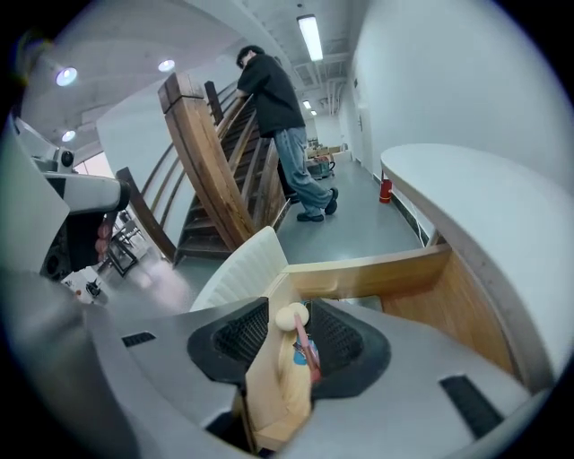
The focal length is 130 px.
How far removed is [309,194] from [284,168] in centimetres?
36.0

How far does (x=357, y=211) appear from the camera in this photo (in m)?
1.494

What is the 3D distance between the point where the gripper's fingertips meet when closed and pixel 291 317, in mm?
111

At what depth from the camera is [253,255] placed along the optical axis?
16.8 centimetres

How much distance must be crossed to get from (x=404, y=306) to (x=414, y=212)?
1219 millimetres

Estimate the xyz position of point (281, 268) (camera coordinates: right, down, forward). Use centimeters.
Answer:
(-1.5, 5.9, 21.2)

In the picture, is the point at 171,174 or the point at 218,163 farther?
the point at 171,174

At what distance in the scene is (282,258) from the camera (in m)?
0.213

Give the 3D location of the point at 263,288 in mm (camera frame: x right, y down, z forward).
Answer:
(-39, 81, 184)

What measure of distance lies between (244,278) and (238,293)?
20 mm

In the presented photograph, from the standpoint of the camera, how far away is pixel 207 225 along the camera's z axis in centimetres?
142.8

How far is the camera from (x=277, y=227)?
1.565 metres

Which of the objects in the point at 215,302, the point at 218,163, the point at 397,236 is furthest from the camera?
the point at 397,236

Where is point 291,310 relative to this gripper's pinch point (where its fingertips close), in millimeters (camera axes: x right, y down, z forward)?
(9, 69, 87)

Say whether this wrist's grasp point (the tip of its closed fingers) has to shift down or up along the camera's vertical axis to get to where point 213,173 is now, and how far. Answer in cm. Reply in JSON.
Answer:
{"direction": "up", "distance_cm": 33.1}

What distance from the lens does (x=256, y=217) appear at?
1.178 metres

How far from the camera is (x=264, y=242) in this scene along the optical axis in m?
0.180

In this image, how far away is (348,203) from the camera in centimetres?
169.4

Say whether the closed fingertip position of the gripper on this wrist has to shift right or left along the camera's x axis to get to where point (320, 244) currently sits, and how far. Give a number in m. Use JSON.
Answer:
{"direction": "right", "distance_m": 0.277}

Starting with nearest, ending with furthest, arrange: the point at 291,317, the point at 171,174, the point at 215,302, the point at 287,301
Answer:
the point at 215,302 < the point at 291,317 < the point at 287,301 < the point at 171,174

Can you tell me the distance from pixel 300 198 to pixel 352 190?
1119 mm

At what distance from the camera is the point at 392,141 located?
114.0 cm

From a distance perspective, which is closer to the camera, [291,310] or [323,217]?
[291,310]

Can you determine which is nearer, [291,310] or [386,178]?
[291,310]

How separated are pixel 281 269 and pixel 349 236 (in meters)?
1.124

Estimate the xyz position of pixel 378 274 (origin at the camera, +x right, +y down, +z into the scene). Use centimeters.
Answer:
(13.2, 6.5, 18.0)

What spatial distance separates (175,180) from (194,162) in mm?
1595
